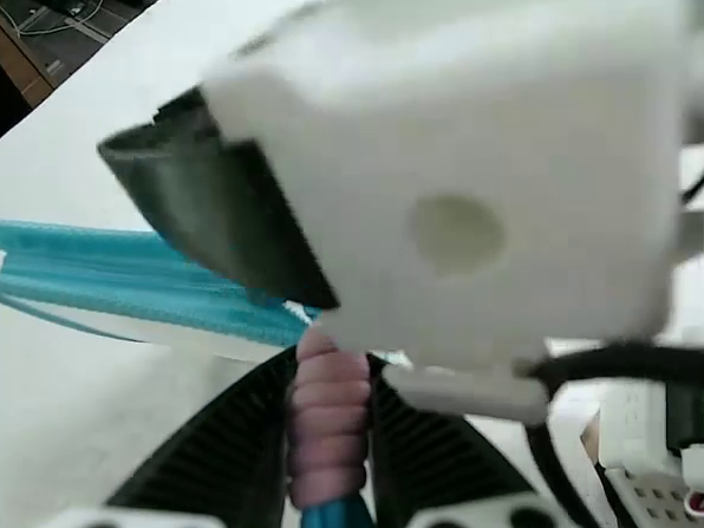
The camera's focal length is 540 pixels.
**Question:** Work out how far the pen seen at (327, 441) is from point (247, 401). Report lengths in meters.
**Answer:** 0.018 m

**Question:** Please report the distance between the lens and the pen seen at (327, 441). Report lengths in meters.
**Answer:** I'd estimate 0.104 m.

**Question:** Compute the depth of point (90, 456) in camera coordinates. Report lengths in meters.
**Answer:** That's 0.323 m.

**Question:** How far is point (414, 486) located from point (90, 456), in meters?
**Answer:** Around 0.302 m.

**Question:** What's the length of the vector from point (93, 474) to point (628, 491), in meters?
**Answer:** It comes to 0.287 m.

